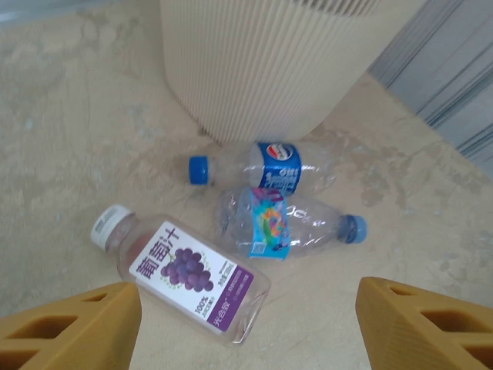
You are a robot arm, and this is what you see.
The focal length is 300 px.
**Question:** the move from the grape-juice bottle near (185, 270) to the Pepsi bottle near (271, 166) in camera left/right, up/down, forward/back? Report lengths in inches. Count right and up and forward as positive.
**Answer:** +3.0, +3.5, +2.1

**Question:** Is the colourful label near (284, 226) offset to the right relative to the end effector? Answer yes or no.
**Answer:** Yes

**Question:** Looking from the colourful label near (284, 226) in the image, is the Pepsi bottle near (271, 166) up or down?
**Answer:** up

